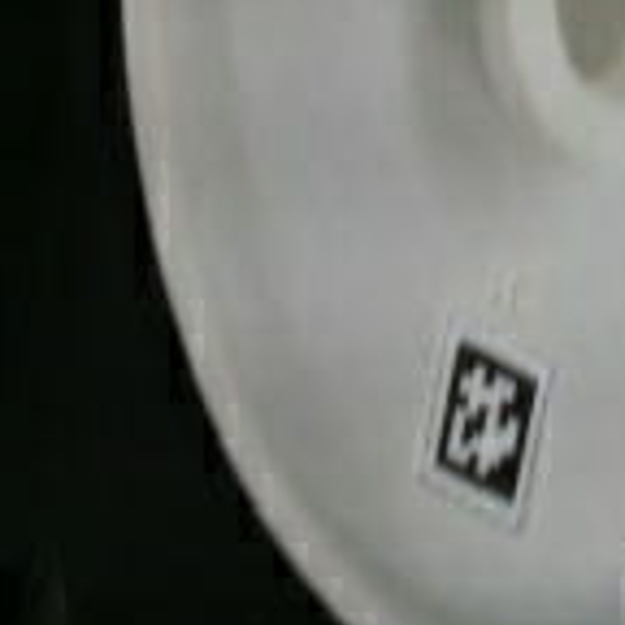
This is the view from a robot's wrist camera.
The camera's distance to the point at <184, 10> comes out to 15.9 centimeters.
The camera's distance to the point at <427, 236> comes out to 16.5 centimeters.
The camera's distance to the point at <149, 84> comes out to 14.9 centimeters.
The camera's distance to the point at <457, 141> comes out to 16.3 centimeters.
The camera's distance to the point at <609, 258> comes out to 16.5 centimeters.
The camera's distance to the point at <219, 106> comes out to 16.3 centimeters.
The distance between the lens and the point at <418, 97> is 16.2 centimeters.
